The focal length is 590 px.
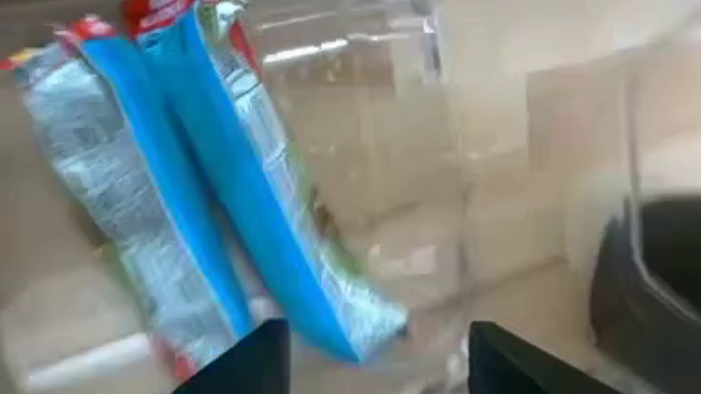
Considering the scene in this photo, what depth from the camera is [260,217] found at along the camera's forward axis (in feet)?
0.523

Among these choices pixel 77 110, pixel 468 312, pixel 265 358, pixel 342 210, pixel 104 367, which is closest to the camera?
pixel 265 358

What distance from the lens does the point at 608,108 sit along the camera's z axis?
24.4 cm

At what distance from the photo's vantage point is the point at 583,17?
233mm

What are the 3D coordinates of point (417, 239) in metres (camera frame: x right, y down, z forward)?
(0.024, 0.016, 0.217)

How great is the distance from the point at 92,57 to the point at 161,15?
0.023m

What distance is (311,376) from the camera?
0.679ft

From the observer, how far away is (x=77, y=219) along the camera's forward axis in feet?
0.563

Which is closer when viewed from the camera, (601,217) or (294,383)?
(294,383)

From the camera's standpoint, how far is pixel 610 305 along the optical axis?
10.04 inches

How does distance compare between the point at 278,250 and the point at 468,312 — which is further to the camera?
the point at 468,312

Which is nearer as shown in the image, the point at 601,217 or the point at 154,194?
the point at 154,194

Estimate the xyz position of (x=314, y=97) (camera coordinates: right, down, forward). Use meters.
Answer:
(-0.012, -0.032, 0.196)

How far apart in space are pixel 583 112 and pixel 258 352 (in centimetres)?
19.3

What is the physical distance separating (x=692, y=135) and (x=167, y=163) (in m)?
0.226

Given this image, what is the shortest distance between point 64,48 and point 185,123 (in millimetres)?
34

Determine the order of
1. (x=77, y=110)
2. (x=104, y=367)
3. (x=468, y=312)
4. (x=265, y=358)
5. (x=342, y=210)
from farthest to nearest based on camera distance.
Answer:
(x=468, y=312)
(x=342, y=210)
(x=104, y=367)
(x=77, y=110)
(x=265, y=358)

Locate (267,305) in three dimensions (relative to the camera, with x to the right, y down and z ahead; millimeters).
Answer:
(-25, 32, 172)

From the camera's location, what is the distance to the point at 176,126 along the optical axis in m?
0.158

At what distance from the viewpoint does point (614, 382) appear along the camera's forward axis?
26.7 centimetres

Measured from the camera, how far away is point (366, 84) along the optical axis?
0.663 ft

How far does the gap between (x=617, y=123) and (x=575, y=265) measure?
0.198ft

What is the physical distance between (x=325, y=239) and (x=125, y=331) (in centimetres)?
7.0
